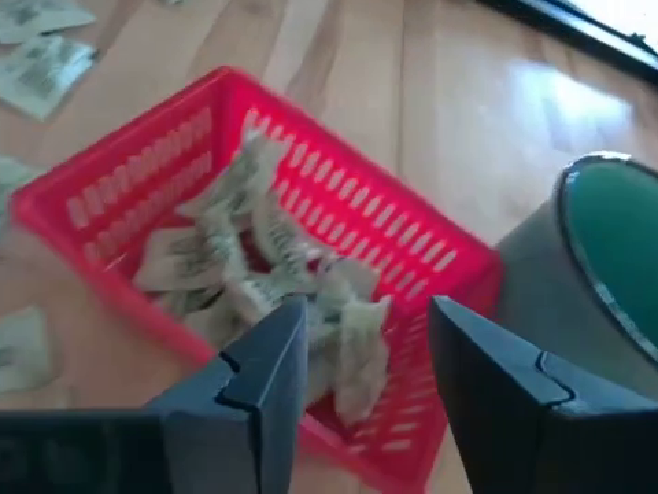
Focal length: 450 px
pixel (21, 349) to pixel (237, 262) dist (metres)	0.082
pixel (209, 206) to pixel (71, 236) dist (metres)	0.062
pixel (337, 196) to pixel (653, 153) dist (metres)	0.391
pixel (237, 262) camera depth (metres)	0.185
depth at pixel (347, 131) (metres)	0.292
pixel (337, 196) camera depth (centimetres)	21.1
